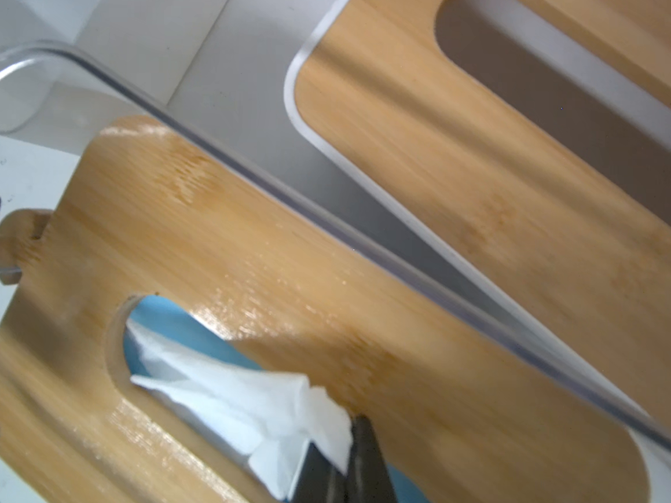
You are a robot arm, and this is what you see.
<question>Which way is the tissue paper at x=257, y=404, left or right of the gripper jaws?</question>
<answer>Confirmed: left.</answer>
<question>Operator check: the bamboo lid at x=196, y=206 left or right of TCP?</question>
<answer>Left for the bamboo lid at x=196, y=206.</answer>
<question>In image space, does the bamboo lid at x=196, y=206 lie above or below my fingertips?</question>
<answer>The bamboo lid at x=196, y=206 appears above the fingertips in the photo.</answer>
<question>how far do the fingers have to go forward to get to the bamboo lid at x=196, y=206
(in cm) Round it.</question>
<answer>That'd be 4 centimetres.</answer>
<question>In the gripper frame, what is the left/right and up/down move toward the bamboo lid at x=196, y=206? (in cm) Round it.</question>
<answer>Move 4 centimetres to the left and 4 centimetres up.</answer>
